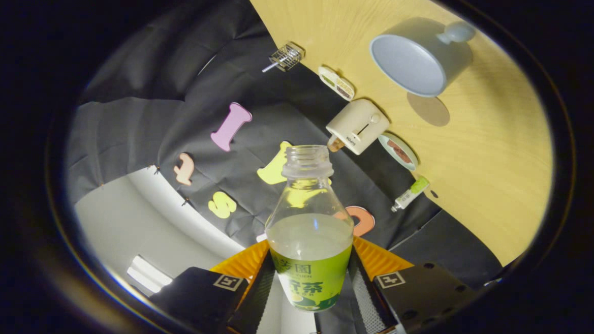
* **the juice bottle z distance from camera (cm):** 8.5
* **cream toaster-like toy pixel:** 357,126
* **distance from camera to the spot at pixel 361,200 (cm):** 86.4
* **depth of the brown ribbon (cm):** not in frame
